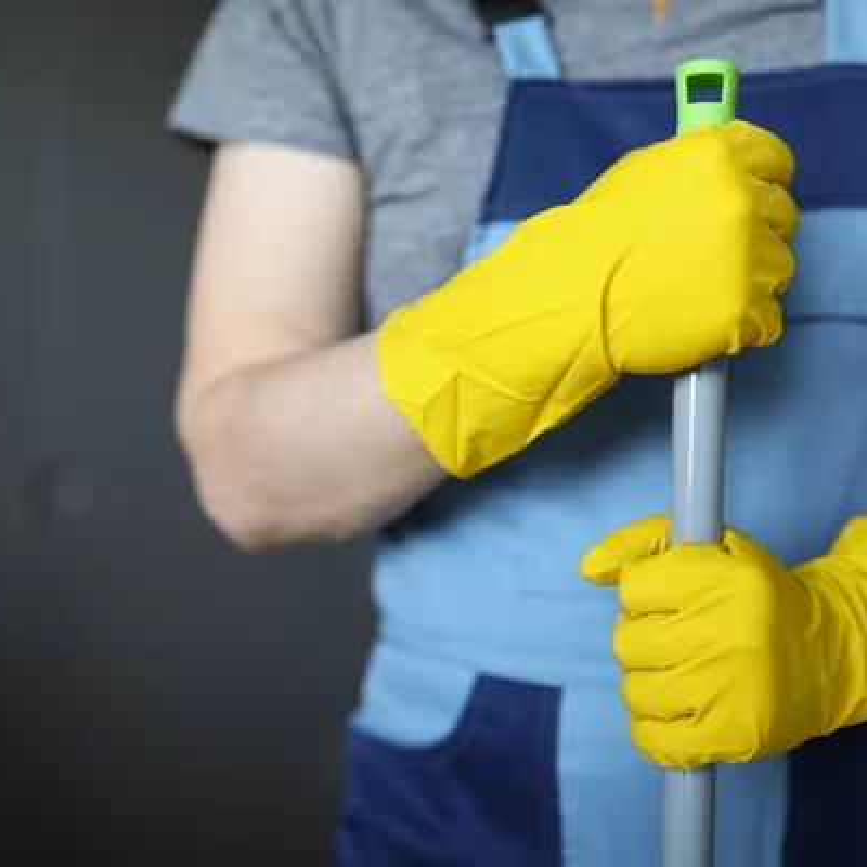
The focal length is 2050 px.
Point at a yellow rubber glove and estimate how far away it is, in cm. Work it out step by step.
Location: (599, 295)
Edge pixels: (404, 412), (790, 178)
Apparent size = √((790 - 404)² + (412 - 178)²) = 451 px
Actual size ≈ 22.5 cm
Depth = focal length · actual size / apparent size = 2050 · 22.5 / 451 = 102.3 cm
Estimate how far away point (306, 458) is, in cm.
109.9
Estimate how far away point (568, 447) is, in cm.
113.3
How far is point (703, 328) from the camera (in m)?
1.006
